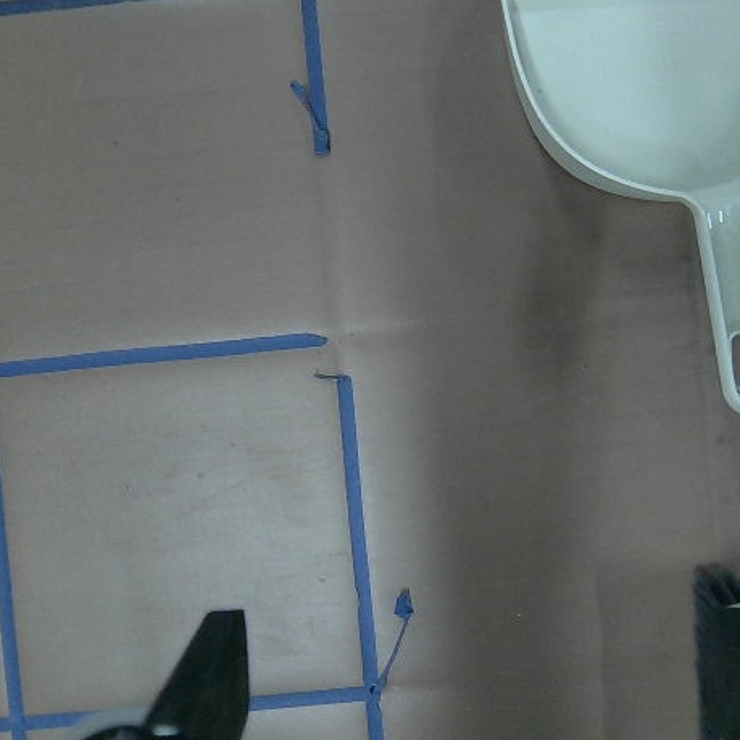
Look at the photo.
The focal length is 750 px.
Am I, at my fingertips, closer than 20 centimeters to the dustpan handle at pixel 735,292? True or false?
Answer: False.
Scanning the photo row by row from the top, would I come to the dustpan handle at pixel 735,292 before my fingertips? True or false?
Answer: True.
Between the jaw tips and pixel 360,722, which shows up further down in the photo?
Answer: Pixel 360,722.
